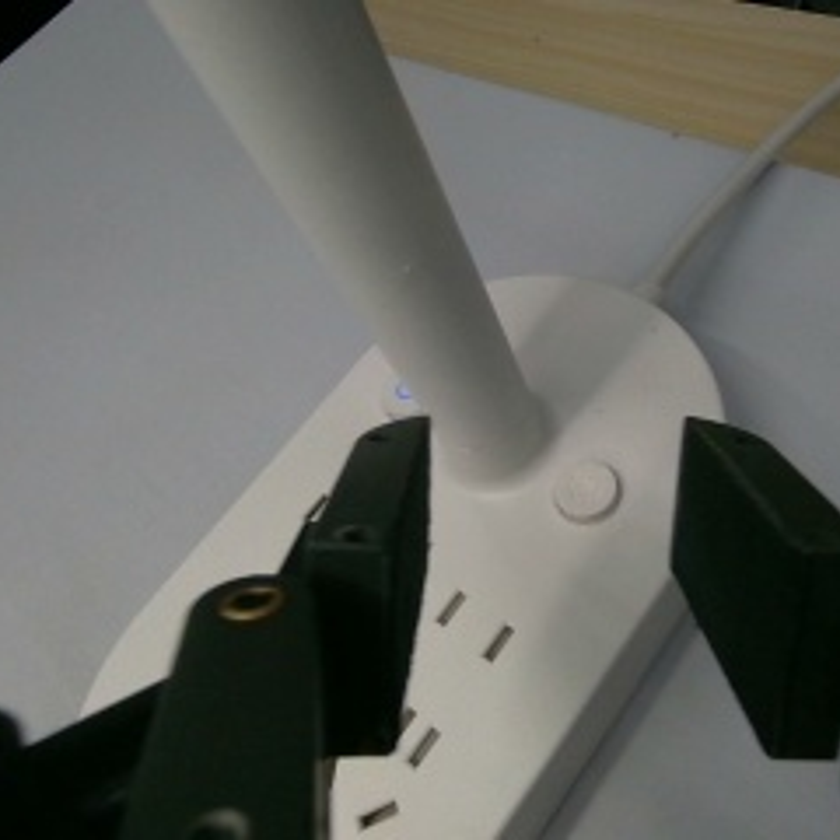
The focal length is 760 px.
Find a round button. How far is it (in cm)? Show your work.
Pixel: (586, 488)
Edge pixels: (554, 493), (621, 493)
Size in pixels = 621 - 554 = 67 px
True size ~ 1.4 cm
Depth = focal length * true size / size in pixels = 760 * 1.4 / 67 = 15.9 cm
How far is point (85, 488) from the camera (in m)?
0.25
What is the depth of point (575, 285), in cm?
19.2
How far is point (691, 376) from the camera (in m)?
0.17
